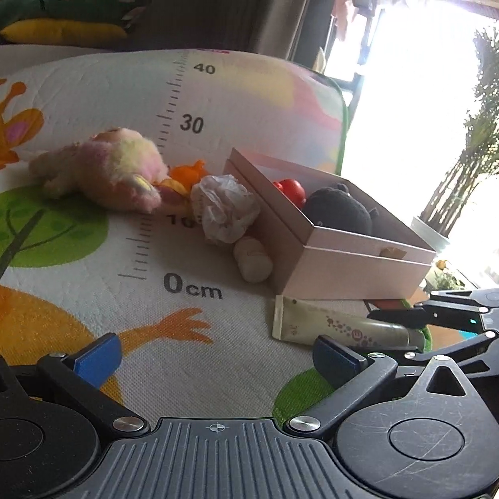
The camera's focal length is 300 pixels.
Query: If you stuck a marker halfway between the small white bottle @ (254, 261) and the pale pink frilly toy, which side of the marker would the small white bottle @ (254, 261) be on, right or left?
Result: Right
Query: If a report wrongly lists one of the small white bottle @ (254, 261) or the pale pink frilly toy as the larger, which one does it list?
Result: The small white bottle
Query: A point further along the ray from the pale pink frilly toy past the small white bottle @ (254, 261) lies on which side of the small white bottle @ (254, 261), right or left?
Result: Right
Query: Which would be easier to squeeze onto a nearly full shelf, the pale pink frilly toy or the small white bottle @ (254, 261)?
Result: The small white bottle
